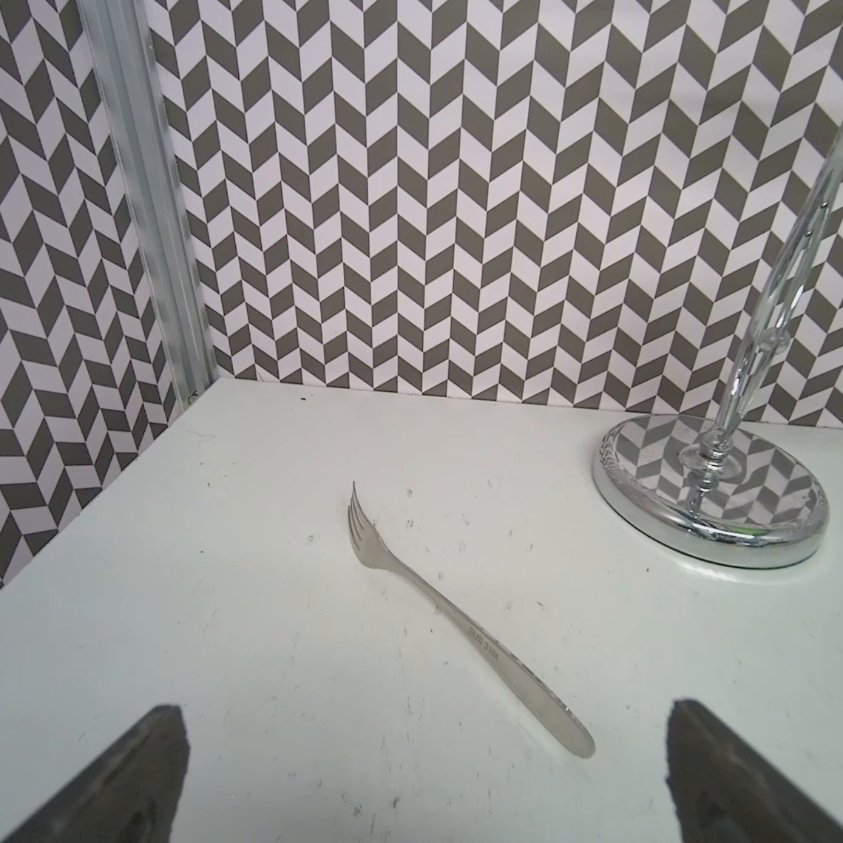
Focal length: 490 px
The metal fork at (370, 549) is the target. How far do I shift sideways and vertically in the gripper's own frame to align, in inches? left by 0.6 in, then down by 4.3 in
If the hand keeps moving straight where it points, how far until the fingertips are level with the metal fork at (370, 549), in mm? 175 mm
